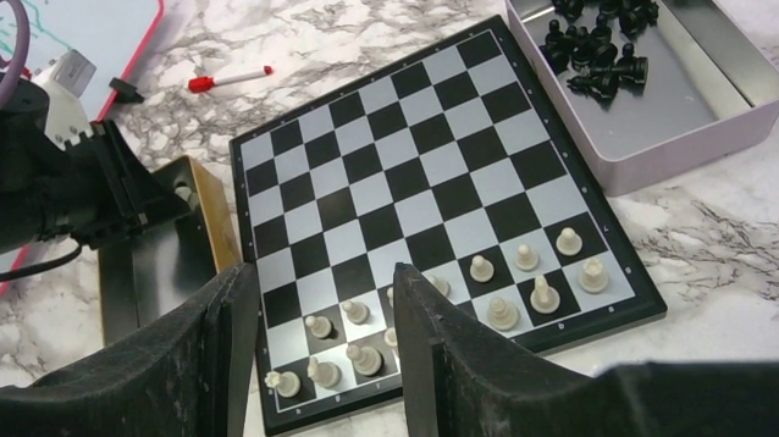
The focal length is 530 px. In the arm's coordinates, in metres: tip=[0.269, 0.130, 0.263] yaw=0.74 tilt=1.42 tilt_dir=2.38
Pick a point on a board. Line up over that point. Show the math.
Board: pixel (420, 171)
Where the gripper would land: (482, 412)
Error right in the image ≈ -0.021 m
Error up in the image ≈ 0.180 m
Image right, in the arm's axes = (cos(yaw), sin(yaw)) = (cos(0.74), sin(0.74)) = (0.738, 0.674)
Image up, in the arm's axes = (-sin(yaw), cos(yaw)) = (-0.674, 0.738)
Move = error right × image right + error up × image up = -0.021 × (0.738, 0.674) + 0.180 × (-0.674, 0.738) = (-0.137, 0.119) m
Target = tip + move = (0.269, 0.130) + (-0.137, 0.119) = (0.132, 0.249) m
Distance to move = √((-0.137)² + 0.119²) = 0.181 m
Lined up before moving (within 0.02 m)? 0.181 ≥ 0.02, so no
